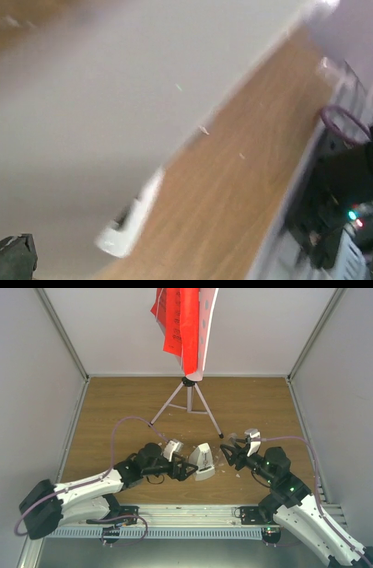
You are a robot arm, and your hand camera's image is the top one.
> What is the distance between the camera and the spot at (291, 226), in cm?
34.2 centimetres
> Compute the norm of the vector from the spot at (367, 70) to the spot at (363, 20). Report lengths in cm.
9.1 centimetres
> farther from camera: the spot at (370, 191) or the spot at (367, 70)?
The spot at (367, 70)
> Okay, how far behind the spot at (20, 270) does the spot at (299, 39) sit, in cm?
44.9 centimetres
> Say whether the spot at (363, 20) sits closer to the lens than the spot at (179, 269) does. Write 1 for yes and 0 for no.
0
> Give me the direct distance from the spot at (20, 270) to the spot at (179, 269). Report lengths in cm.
17.7 centimetres
